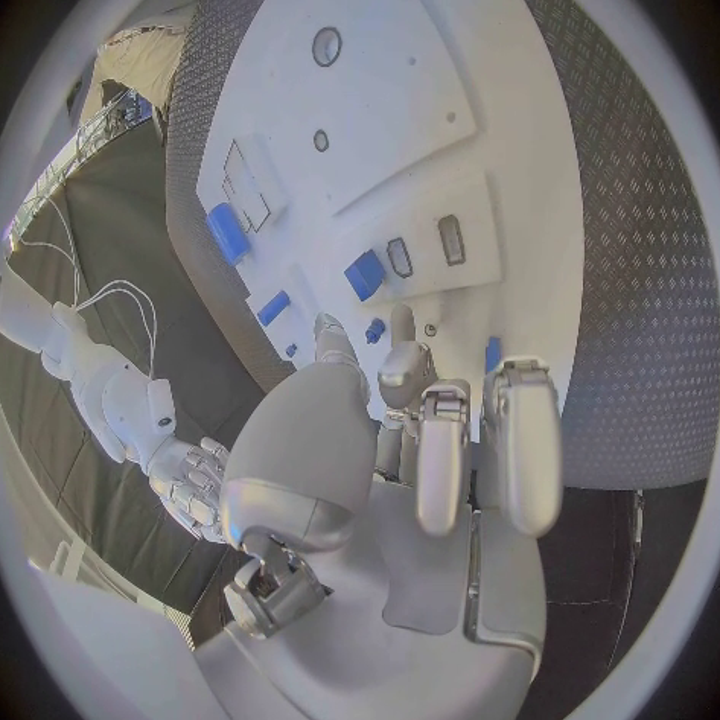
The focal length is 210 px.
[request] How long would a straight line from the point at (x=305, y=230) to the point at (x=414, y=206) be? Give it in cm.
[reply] ~10.6 cm
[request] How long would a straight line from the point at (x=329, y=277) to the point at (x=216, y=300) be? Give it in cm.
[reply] ~39.5 cm
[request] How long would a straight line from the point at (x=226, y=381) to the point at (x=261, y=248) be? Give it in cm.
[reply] ~94.8 cm
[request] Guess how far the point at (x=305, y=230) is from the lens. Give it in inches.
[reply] ~6.6 in
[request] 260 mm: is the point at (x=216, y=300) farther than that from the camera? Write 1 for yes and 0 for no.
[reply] 1
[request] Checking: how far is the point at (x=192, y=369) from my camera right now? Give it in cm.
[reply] ~80.8 cm
